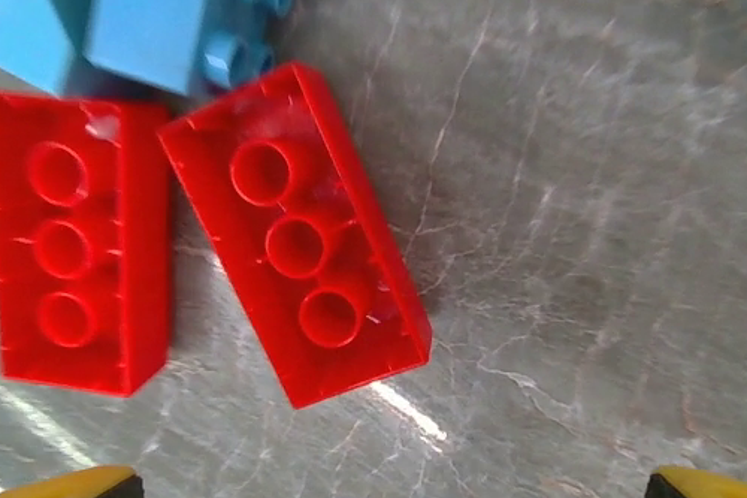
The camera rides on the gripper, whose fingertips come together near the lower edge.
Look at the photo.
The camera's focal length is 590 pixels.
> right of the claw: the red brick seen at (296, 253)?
No.
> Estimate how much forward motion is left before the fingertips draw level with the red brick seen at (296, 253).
Estimated 1.7 in.
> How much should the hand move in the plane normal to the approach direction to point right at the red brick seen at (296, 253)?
Move 0.8 in left and 0.9 in up.
